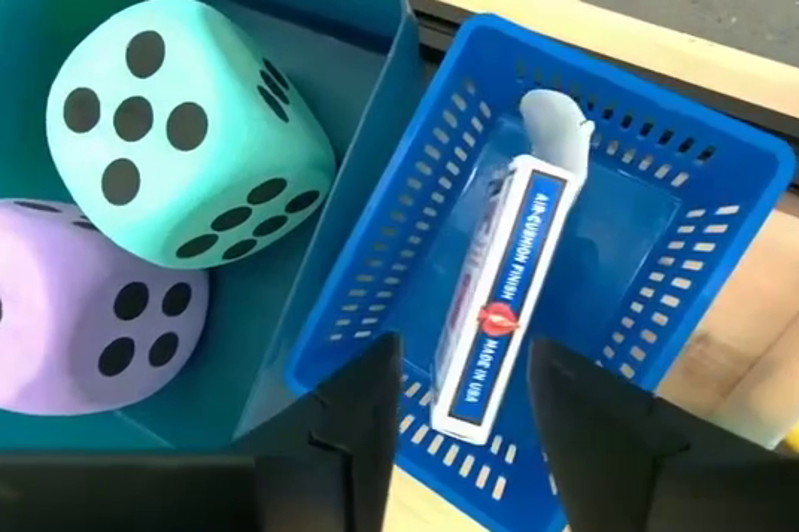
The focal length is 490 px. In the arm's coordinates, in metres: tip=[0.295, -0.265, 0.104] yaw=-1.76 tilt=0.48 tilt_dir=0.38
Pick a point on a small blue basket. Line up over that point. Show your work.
Small blue basket: at (689, 224)
Going straight down, the gripper lands at: (511, 321)
Gap right in the image ≈ 0.068 m
Gap up in the image ≈ 0.039 m
Image right, in the arm's axes = (cos(yaw), sin(yaw)) = (cos(-1.76), sin(-1.76)) = (-0.188, -0.982)
Image up, in the arm's axes = (-sin(yaw), cos(yaw)) = (0.982, -0.188)
Move = gap right · image right + gap up · image up = 0.068 · (-0.188, -0.982) + 0.039 · (0.982, -0.188) = (0.026, -0.074) m
Target = tip + move = (0.295, -0.265) + (0.026, -0.074) = (0.321, -0.339) m
Length of the move = √(0.026² + (-0.074)²) = 0.078 m
Lined up to begin with (within 0.02 m)? 0.078 ≥ 0.02, so no
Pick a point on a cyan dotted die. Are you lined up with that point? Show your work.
Cyan dotted die: at (167, 127)
Going straight down, the gripper lands at: (511, 321)
Gap right in the image ≈ -0.108 m
Gap up in the image ≈ 0.070 m
Image right, in the arm's axes = (cos(yaw), sin(yaw)) = (cos(-1.76), sin(-1.76)) = (-0.188, -0.982)
Image up, in the arm's axes = (-sin(yaw), cos(yaw)) = (0.982, -0.188)
Move = gap right · image right + gap up · image up = -0.108 · (-0.188, -0.982) + 0.070 · (0.982, -0.188) = (0.089, 0.093) m
Target = tip + move = (0.295, -0.265) + (0.089, 0.093) = (0.384, -0.172) m
Length of the move = √(0.089² + 0.093²) = 0.129 m
Lined up (within 0.02 m)? 0.129 ≥ 0.02, so no
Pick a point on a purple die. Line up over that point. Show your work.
Purple die: at (64, 304)
Going straight down, the gripper lands at: (511, 321)
Gap right in the image ≈ -0.156 m
Gap up in the image ≈ 0.009 m
Image right, in the arm's axes = (cos(yaw), sin(yaw)) = (cos(-1.76), sin(-1.76)) = (-0.188, -0.982)
Image up, in the arm's axes = (-sin(yaw), cos(yaw)) = (0.982, -0.188)
Move = gap right · image right + gap up · image up = -0.156 · (-0.188, -0.982) + 0.009 · (0.982, -0.188) = (0.038, 0.151) m
Target = tip + move = (0.295, -0.265) + (0.038, 0.151) = (0.333, -0.114) m
Length of the move = √(0.038² + 0.151²) = 0.156 m
Lined up to begin with (within 0.02 m)? 0.156 ≥ 0.02, so no
